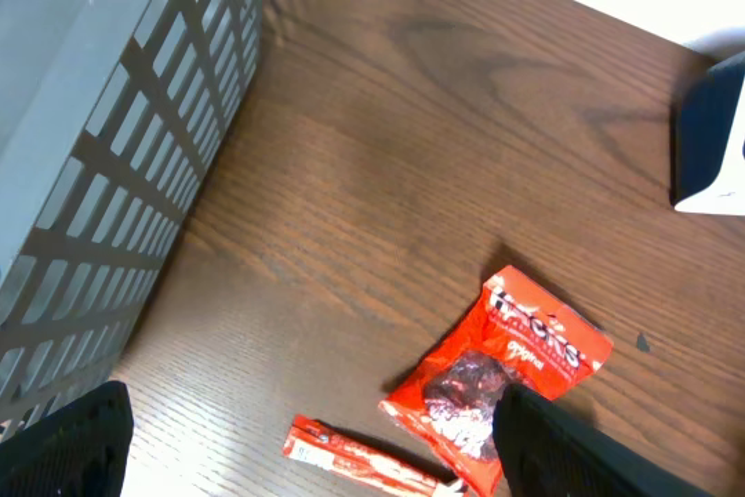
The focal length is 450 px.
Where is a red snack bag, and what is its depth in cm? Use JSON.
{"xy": [522, 340], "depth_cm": 34.8}
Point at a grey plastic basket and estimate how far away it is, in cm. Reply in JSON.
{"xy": [47, 156], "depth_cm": 11.9}
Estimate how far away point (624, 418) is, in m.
0.37
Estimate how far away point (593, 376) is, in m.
0.38
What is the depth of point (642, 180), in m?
0.40
